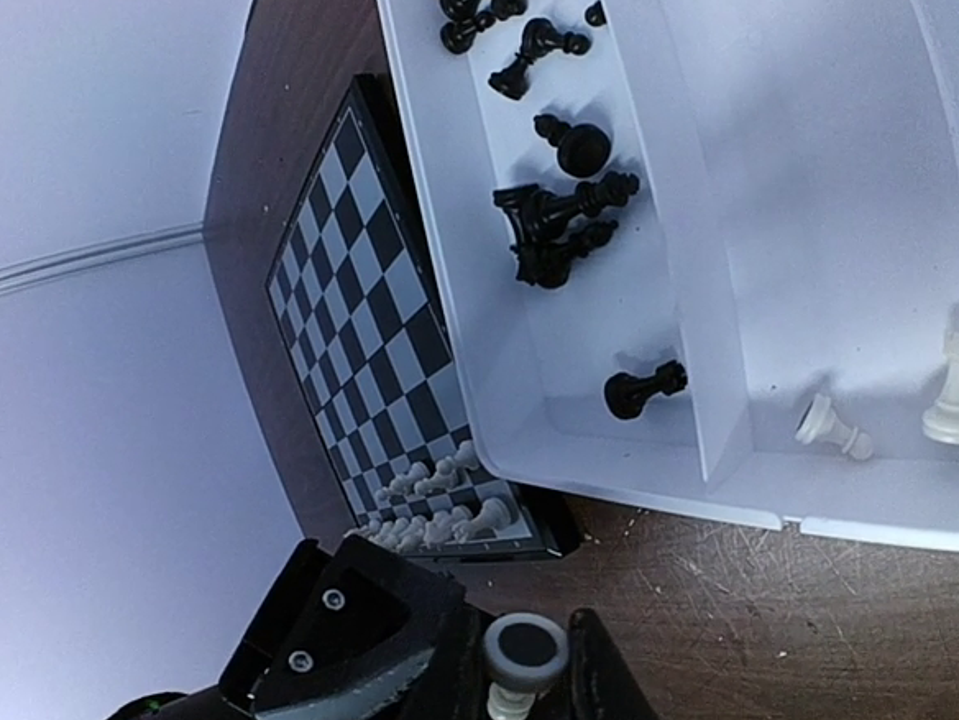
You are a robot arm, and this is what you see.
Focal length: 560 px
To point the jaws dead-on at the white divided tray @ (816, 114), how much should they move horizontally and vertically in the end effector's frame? Right by 8.2 cm, up by 9.1 cm.
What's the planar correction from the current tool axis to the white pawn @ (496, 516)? Left by 1.3 cm, down by 10.7 cm.
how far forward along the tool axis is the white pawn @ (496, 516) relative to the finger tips ~15.1 cm.
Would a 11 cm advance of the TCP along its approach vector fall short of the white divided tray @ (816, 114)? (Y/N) N.
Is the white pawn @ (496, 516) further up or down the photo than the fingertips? Up.
